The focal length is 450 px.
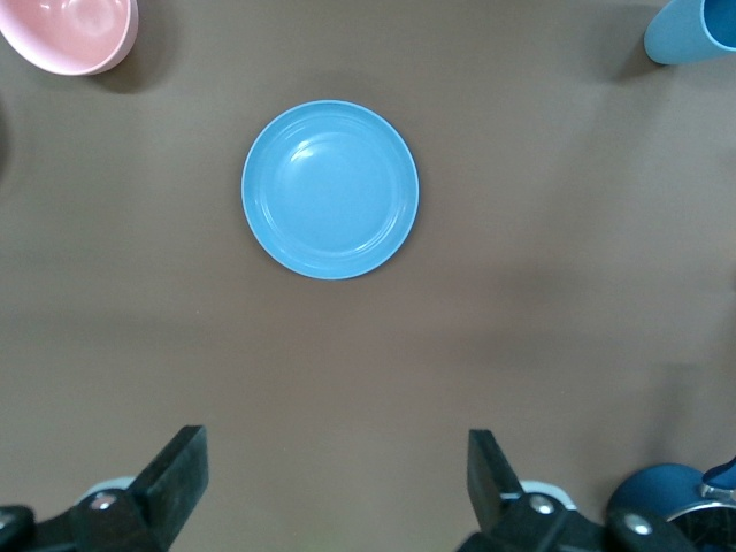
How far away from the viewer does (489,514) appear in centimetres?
12.0

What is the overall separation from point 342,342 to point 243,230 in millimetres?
185

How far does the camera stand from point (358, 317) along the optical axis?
560 mm

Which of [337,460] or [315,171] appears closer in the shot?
[315,171]

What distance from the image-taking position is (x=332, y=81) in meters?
0.50

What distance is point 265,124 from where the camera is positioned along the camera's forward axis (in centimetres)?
50.7

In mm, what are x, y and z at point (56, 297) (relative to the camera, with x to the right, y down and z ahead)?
(-395, 24, 555)

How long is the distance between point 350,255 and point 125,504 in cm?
43.3

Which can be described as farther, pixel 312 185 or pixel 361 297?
pixel 361 297

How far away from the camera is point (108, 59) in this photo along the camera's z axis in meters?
0.44

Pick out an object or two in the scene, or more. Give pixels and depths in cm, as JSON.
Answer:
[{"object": "blue plate", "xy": [330, 188], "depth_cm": 51.9}]

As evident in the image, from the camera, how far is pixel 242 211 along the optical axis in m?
0.53

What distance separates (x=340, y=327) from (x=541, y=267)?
0.26 m

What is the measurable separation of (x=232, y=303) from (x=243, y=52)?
29.1cm

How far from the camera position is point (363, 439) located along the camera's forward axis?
1.972 ft

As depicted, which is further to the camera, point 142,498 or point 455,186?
point 455,186

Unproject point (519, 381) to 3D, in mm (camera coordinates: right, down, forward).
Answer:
(194, 135, 580)

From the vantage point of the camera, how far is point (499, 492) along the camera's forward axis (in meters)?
0.11
